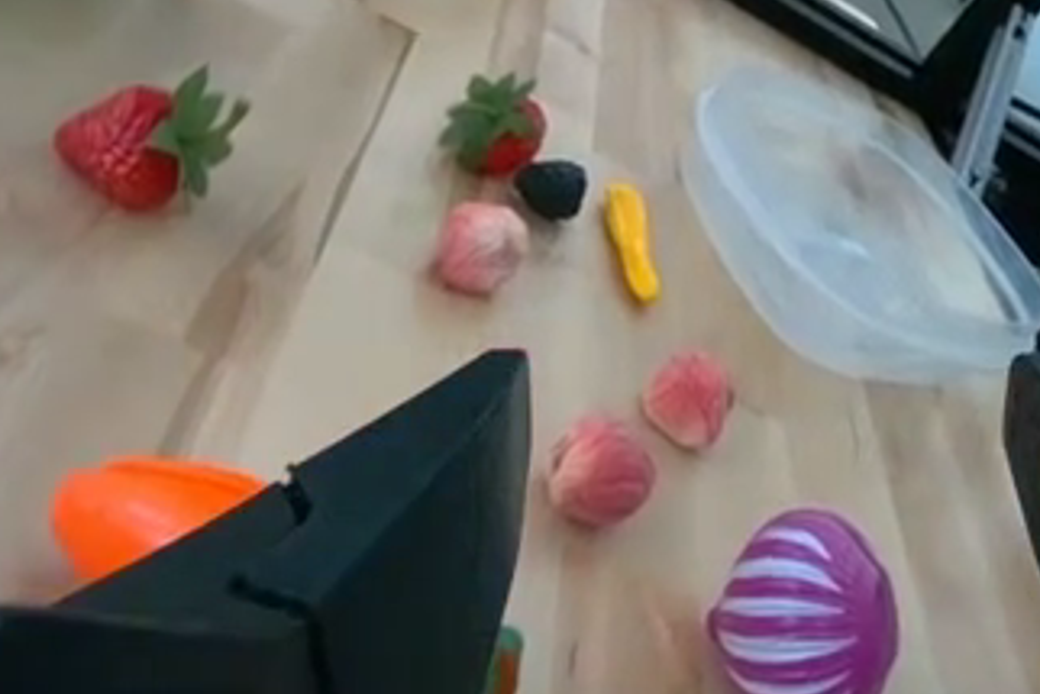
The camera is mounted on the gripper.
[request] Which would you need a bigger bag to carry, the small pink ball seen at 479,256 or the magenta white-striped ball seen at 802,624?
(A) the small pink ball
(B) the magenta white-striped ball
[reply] (B)
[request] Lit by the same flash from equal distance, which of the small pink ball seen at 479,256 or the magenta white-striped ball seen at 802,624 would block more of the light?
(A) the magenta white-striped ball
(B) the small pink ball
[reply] (A)
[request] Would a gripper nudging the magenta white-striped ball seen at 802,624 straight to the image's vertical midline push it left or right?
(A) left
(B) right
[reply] (A)
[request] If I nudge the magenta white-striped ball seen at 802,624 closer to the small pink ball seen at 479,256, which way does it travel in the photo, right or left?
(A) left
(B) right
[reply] (A)
